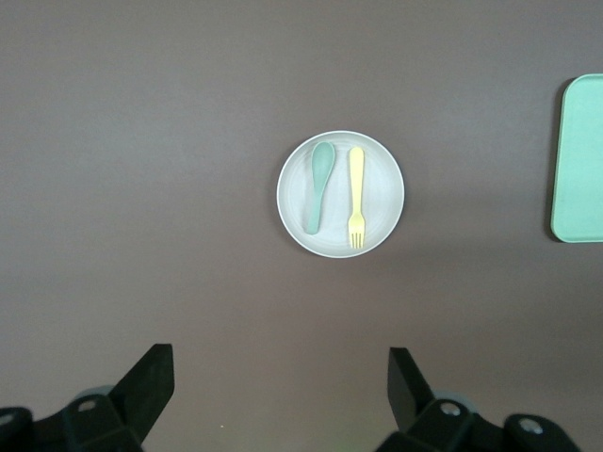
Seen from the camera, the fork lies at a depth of 22.6 in.
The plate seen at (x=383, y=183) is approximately 7.9 in in width.
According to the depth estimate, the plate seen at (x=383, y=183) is 23.1 in from the camera.
